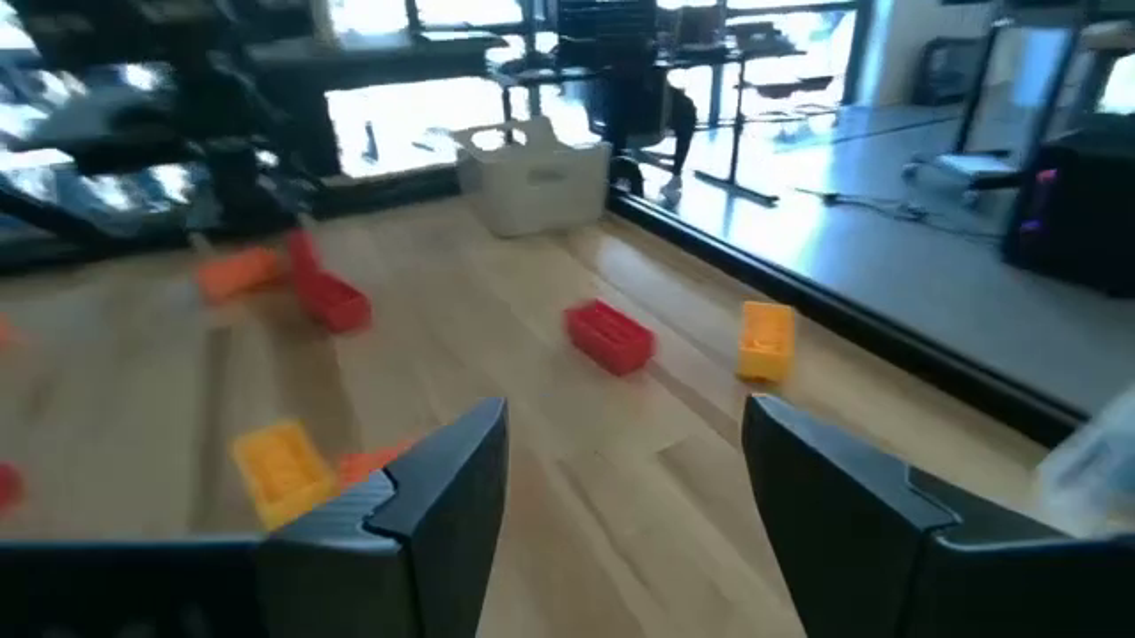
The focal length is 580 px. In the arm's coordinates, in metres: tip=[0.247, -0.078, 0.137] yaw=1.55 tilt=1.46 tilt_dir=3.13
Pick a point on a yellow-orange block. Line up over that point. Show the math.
Yellow-orange block: pixel (767, 348)
Where the gripper would land: below the image
Gap right in the image ≈ 0.100 m
Gap up in the image ≈ 0.224 m
Image right, in the arm's axes = (cos(yaw), sin(yaw)) = (cos(1.55), sin(1.55)) = (0.021, 1.000)
Image up, in the arm's axes = (-sin(yaw), cos(yaw)) = (-1.000, 0.021)
Move = gap right · image right + gap up · image up = 0.100 · (0.021, 1.000) + 0.224 · (-1.000, 0.021) = (-0.222, 0.105) m
Goal = tip + move = (0.247, -0.078) + (-0.222, 0.105) = (0.025, 0.027) m
Length of the move = √((-0.222)² + 0.105²) = 0.246 m
Lined up to begin with (within 0.02 m)? 0.246 ≥ 0.02, so no
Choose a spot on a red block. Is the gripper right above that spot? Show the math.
Red block: pixel (609, 335)
Where the gripper would land: below the image
Gap right in the image ≈ 0.003 m
Gap up in the image ≈ 0.249 m
Image right, in the arm's axes = (cos(yaw), sin(yaw)) = (cos(1.55), sin(1.55)) = (0.021, 1.000)
Image up, in the arm's axes = (-sin(yaw), cos(yaw)) = (-1.000, 0.021)
Move = gap right · image right + gap up · image up = 0.003 · (0.021, 1.000) + 0.249 · (-1.000, 0.021) = (-0.249, 0.008) m
Goal = tip + move = (0.247, -0.078) + (-0.249, 0.008) = (-0.002, -0.070) m
Length of the move = √((-0.249)² + 0.008²) = 0.249 m
Lined up (within 0.02 m)? 0.249 ≥ 0.02, so no
